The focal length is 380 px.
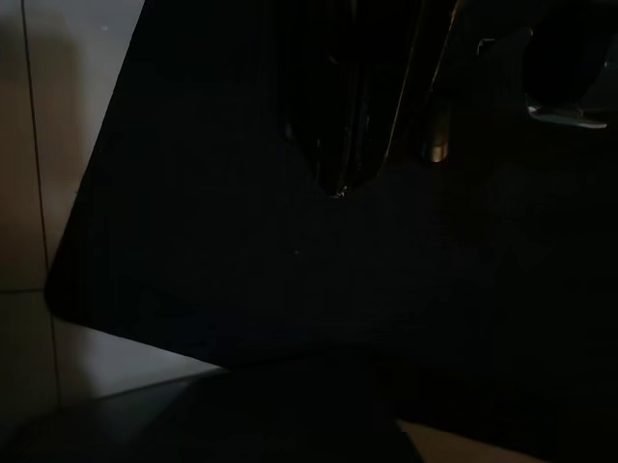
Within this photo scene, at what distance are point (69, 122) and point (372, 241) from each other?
49.7 cm

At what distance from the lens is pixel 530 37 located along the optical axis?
0.372 metres

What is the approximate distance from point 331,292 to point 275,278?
0.096m

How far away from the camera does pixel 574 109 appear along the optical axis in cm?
36.6

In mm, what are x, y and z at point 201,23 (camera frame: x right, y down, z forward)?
(-163, -325, 565)

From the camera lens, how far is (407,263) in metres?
0.642

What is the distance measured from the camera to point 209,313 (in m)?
0.610

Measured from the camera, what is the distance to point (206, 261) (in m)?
0.599

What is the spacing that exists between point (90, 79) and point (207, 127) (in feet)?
0.593

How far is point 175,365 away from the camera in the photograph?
0.615 meters

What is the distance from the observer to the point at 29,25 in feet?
1.753

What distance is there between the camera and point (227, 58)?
57.3 cm

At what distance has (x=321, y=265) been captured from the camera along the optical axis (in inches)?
24.50

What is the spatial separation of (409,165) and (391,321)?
0.868ft

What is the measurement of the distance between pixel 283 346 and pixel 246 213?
228mm

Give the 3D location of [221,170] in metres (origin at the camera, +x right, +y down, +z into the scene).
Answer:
(-0.136, -0.107, 0.586)

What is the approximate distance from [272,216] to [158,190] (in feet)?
0.583

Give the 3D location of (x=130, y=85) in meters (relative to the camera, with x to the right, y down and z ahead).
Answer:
(-0.266, -0.230, 0.560)
